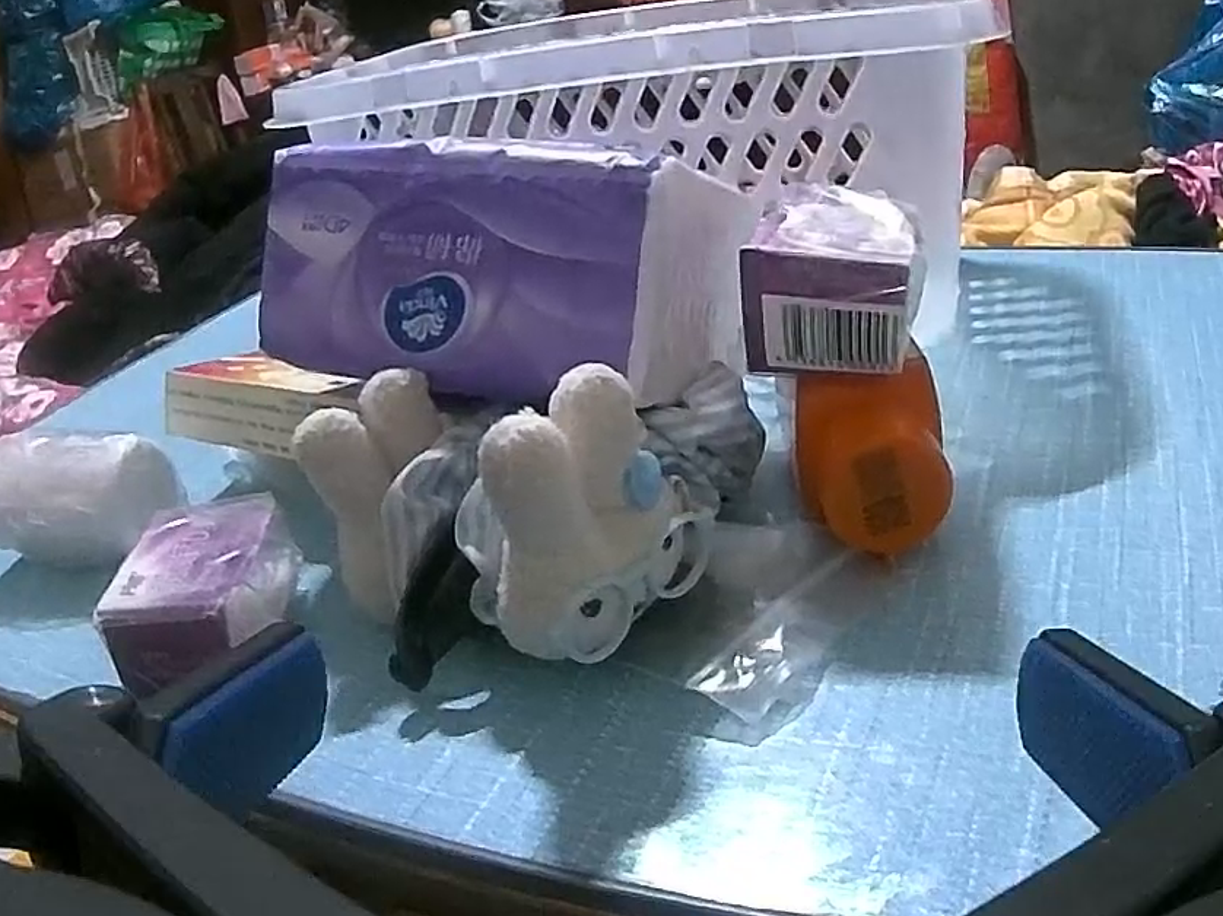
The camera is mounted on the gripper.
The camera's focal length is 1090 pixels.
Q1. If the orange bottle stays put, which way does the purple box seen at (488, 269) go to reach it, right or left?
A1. right

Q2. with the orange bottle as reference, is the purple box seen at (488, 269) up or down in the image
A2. up

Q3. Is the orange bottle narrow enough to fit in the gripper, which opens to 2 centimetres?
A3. No.

